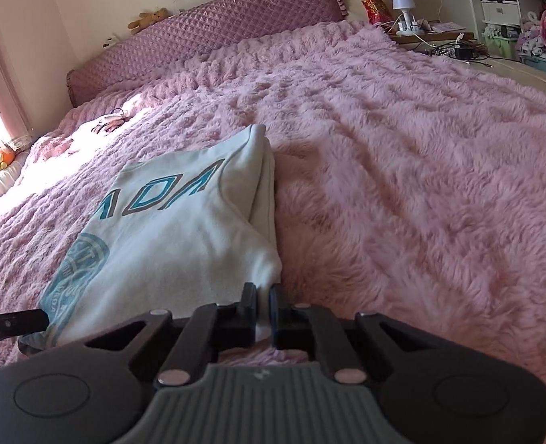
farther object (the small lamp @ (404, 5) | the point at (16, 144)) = The point at (16, 144)
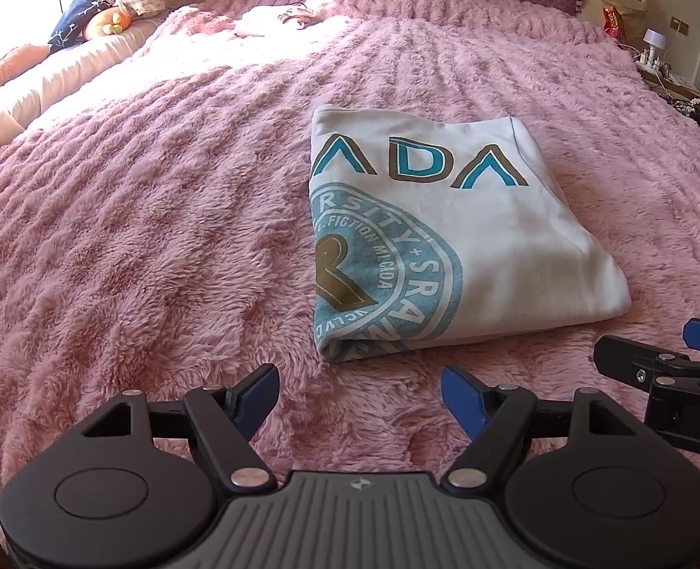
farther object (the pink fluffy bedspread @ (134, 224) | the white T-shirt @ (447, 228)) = The pink fluffy bedspread
